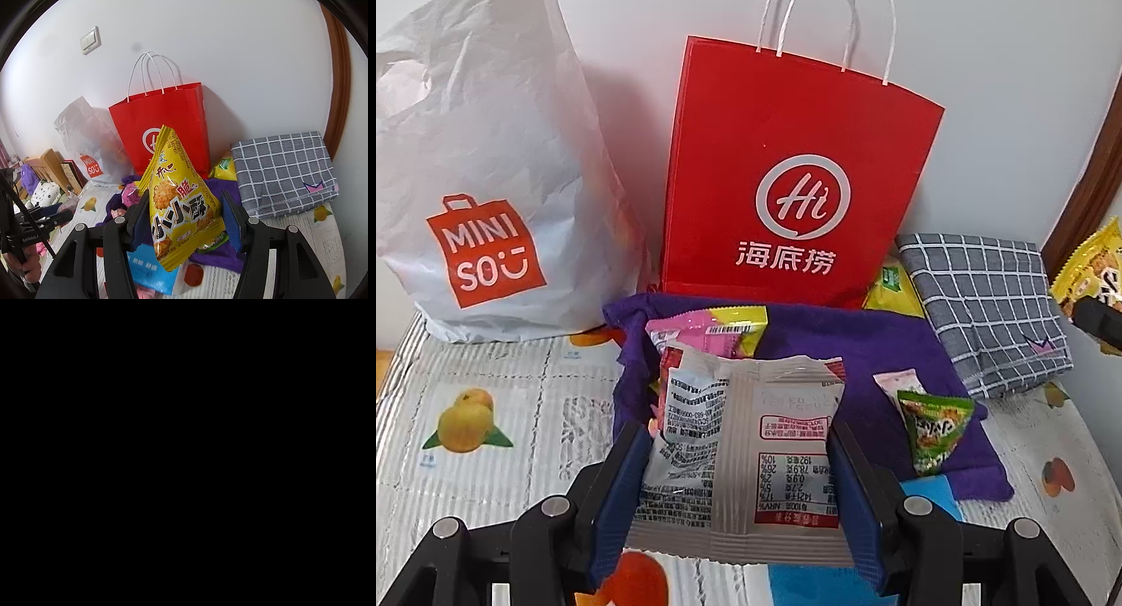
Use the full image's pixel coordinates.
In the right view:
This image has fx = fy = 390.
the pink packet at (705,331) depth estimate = 300 millimetres
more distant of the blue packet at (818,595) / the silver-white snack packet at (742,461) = the blue packet
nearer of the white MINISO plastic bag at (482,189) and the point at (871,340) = the white MINISO plastic bag at (482,189)
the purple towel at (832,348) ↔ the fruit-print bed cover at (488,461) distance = 346 millimetres
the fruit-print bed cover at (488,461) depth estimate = 235 millimetres
